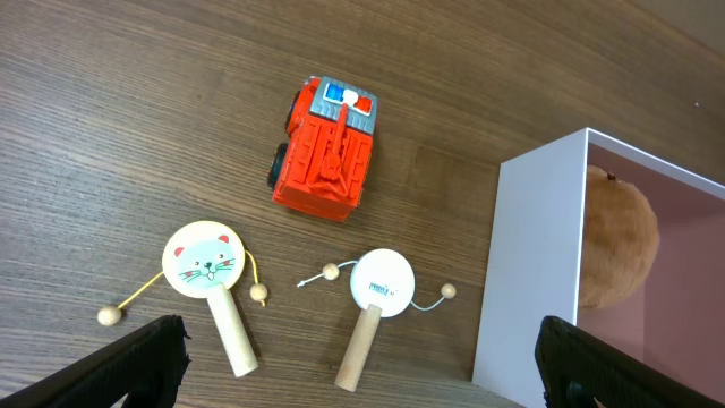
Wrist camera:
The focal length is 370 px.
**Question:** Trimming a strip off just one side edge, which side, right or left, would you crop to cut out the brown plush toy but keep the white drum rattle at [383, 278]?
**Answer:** Right.

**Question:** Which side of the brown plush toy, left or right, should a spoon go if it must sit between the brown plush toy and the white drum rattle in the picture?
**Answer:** Left.

